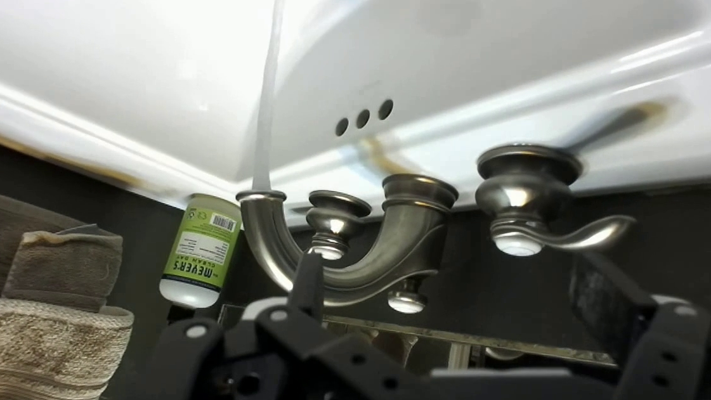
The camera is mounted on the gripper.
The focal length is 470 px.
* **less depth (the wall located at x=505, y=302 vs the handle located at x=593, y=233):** The handle.
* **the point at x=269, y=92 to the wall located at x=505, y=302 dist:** 22 centimetres.
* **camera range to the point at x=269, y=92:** 31 centimetres.
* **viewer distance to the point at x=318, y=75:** 42 centimetres.
